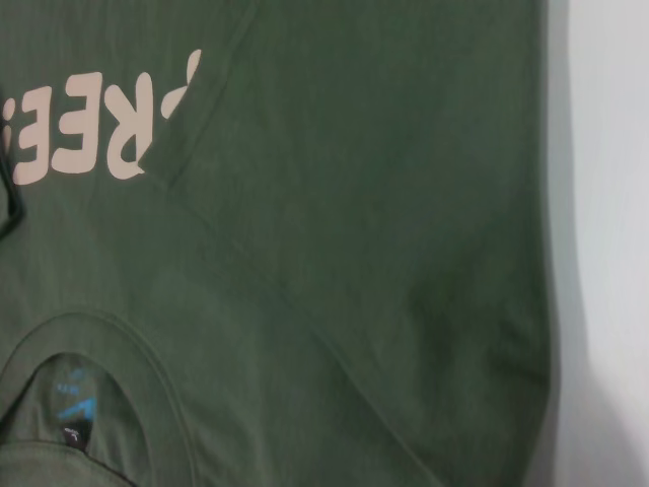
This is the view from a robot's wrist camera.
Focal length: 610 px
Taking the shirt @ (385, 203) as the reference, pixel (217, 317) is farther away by 4 centimeters.
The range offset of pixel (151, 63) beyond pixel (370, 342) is 8 centimeters.
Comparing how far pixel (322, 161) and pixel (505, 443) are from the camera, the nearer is pixel (505, 443).
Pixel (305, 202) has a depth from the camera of 24 centimeters.
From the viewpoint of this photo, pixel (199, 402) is 26 centimeters away.
